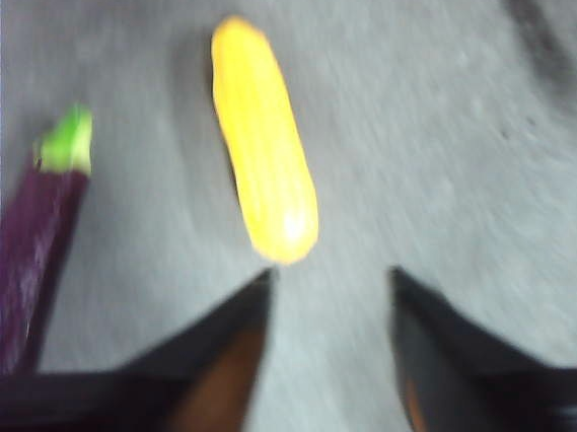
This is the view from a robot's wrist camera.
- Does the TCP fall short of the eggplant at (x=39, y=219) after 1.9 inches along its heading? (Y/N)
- Y
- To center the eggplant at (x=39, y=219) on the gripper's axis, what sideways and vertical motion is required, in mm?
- The in-plane displacement from the gripper axis to the eggplant at (x=39, y=219) amounts to 150 millimeters left and 26 millimeters down.
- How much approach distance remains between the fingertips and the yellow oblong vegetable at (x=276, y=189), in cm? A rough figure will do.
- The forward offset of the yellow oblong vegetable at (x=276, y=189) from the gripper's fingertips along the approach axis is 13 centimeters.
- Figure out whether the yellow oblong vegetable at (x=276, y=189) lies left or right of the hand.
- With the gripper as reference, the yellow oblong vegetable at (x=276, y=189) sits to the left.
